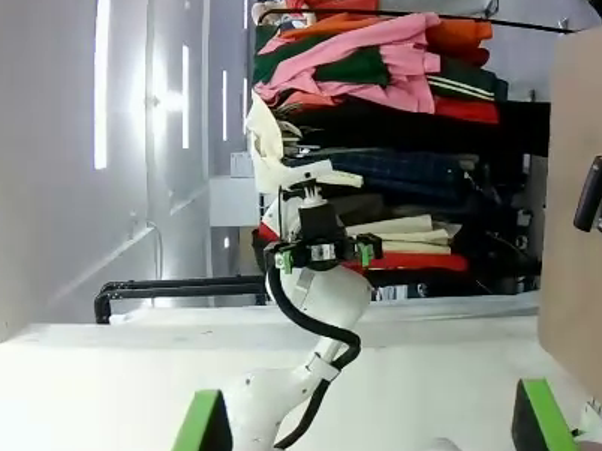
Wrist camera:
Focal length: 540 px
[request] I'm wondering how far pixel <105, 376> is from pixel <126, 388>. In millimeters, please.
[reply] The distance from pixel <126, 388> to pixel <105, 376> is 85 mm.
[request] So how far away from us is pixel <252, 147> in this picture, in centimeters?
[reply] The z-distance from the camera to pixel <252, 147> is 200.5 cm.
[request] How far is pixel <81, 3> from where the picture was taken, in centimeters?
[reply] Pixel <81, 3> is at a depth of 252.9 cm.
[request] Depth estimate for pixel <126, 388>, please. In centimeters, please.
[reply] Measured from the camera, pixel <126, 388> is 178.0 cm away.
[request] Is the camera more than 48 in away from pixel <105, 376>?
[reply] yes
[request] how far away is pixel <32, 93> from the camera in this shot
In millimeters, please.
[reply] The range from the camera to pixel <32, 93> is 2102 mm.
